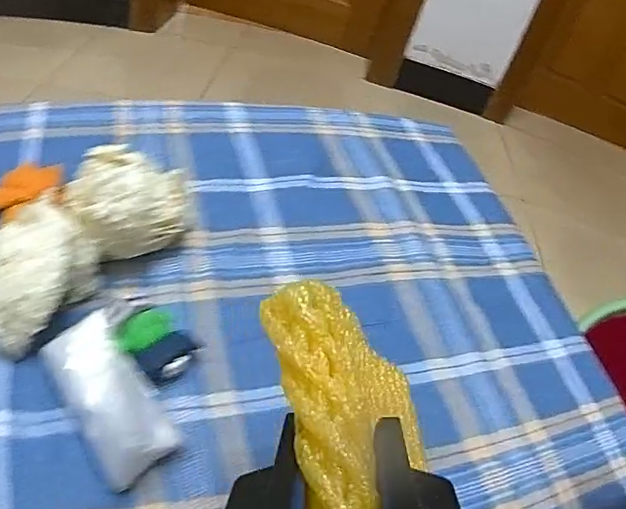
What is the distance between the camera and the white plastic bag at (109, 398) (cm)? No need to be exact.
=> 19
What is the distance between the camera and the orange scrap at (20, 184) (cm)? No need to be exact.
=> 27
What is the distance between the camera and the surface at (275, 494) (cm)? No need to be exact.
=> 9
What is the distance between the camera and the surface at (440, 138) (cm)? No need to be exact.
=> 45
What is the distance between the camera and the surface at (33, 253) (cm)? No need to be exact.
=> 20
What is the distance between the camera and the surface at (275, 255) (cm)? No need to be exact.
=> 30
